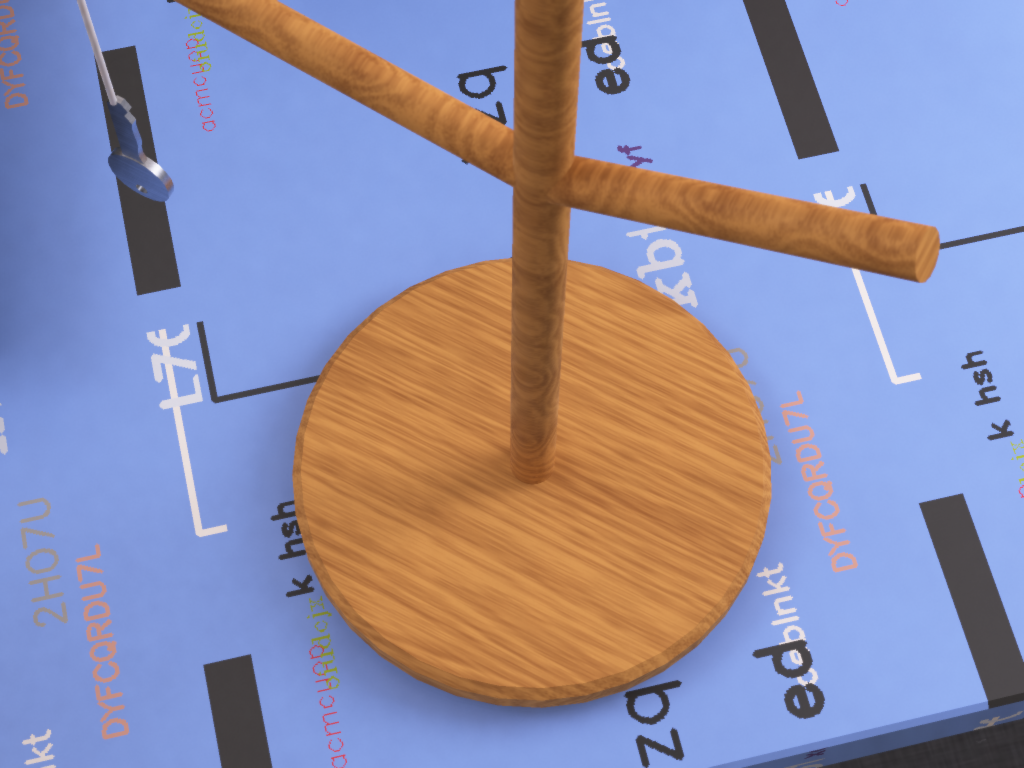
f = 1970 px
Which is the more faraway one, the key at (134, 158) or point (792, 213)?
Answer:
key at (134, 158)
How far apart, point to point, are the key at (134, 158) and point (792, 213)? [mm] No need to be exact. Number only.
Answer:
231
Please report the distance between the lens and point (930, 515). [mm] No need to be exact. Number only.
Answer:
634
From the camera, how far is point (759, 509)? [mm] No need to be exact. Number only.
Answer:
620
